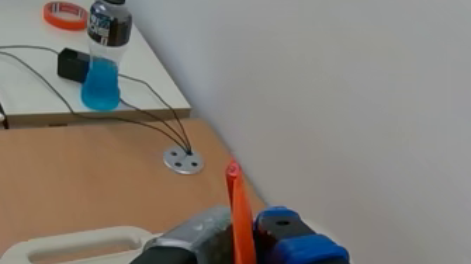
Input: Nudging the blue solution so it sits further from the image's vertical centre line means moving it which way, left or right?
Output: Left.
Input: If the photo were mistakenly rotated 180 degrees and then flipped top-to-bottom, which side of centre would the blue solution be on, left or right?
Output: Right.
